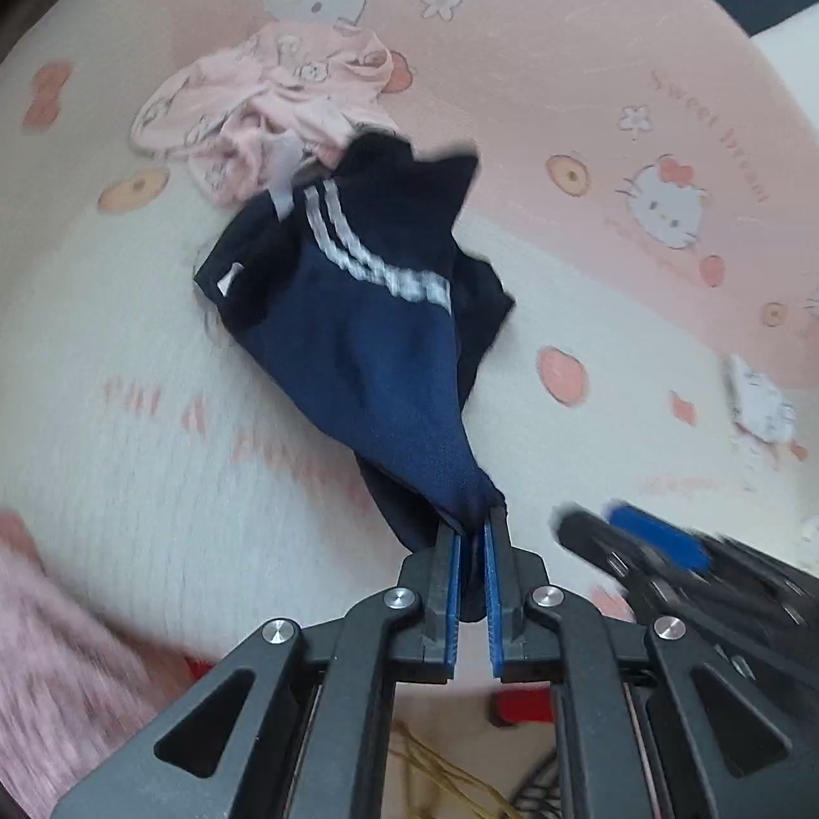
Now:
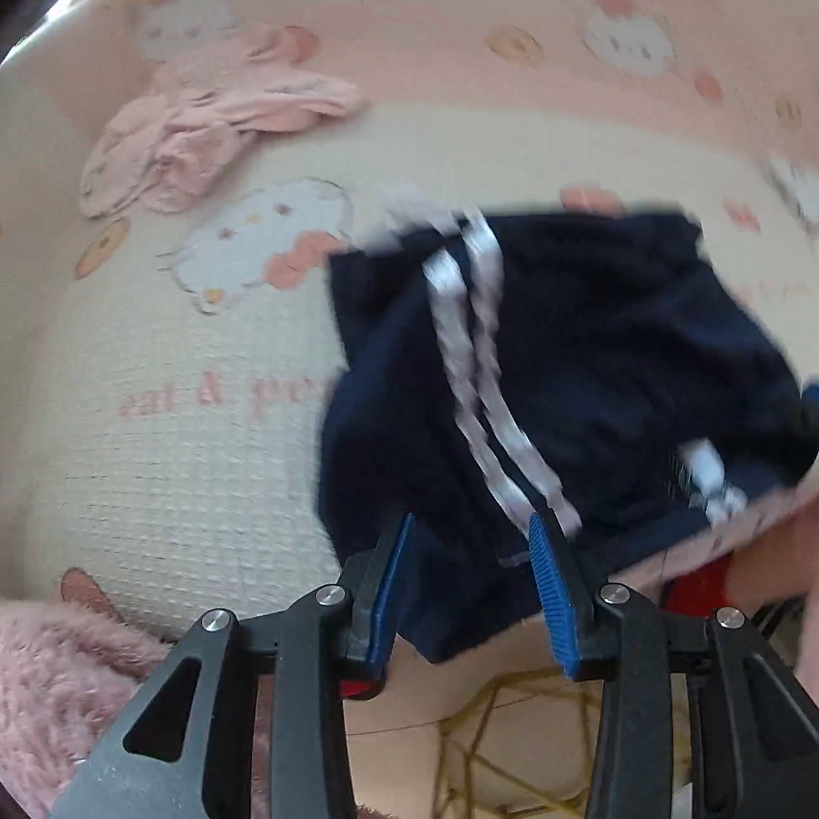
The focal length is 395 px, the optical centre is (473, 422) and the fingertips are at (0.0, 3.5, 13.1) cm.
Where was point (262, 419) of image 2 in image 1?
[237, 468]
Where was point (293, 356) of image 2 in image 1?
[277, 421]
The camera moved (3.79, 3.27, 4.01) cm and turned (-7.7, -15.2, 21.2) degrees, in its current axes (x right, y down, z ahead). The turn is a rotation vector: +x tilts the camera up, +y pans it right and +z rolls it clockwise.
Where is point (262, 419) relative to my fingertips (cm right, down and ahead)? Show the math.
Match in image 1: (237, 468)
Lens distortion: significant, but it mostly cancels in the depth
Corrected for the turn = (237, 468) rotated by (7.7, 15.2, -21.2) degrees = (382, 468)
Shift in x = 382 − 262 = 120 px
Pixels from centre = 382 − 473 = -91 px
Depth = (focal length × move right − pixels from centre × move ahead) ÷ shift = (395 × 3.79 − (-91) × 4.01) ÷ 120 = (1497.05 − (-364.91)) ÷ 120 = 1861.96 ÷ 120 = 15.5 cm
Right of the camera ≈ -9.2 cm
Down from the camera ≈ -0.1 cm
From the fingertips = (right, down, depth) − fingertips = (-9.2, -0.1, 15.5) − (0.0, 3.5, 13.1) = (-9.2, -3.6, 2.4) cm
Is that point where the fingertips would close? no
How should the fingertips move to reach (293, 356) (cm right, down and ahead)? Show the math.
Match in image 1: (277, 421)
Lens distortion: significant, but it mostly cancels in the depth
Corrected for the turn = (277, 421) rotated by (7.7, 15.2, -21.2) degrees = (395, 418)
Shift in x = 395 − 293 = 102 px
Pixels from centre = 395 − 473 = -78 px
Depth = (focal length × move right − pixels from centre × move ahead) ÷ shift = (395 × 3.79 − (-78) × 4.01) ÷ 102 = (1497.05 − (-312.78)) ÷ 102 = 1809.83 ÷ 102 = 17.7 cm
Right of the camera ≈ -8.8 cm
Down from the camera ≈ -3.2 cm
From the fingertips = (right, down, depth) − fingertips = (-8.8, -3.2, 17.7) − (0.0, 3.5, 13.1) = (-8.8, -6.7, 4.6) cm
Is that point where the fingertips would close? no
